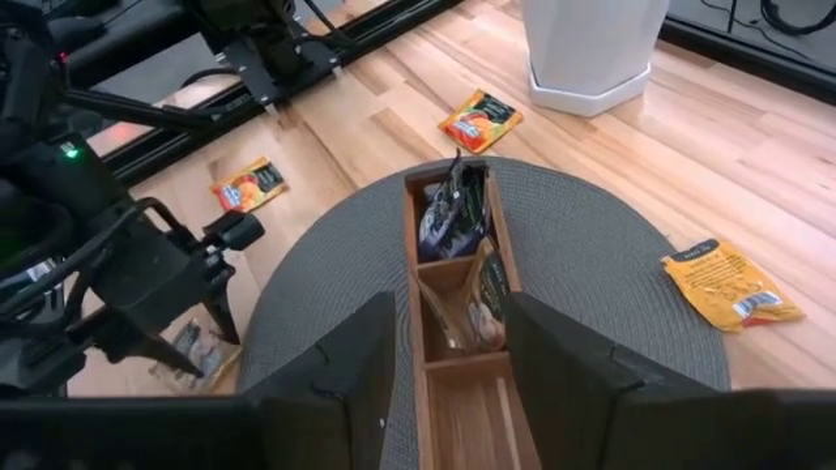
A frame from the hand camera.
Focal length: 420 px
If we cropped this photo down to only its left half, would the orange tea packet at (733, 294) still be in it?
no
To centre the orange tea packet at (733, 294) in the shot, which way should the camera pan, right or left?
right
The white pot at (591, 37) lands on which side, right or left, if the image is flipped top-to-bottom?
right
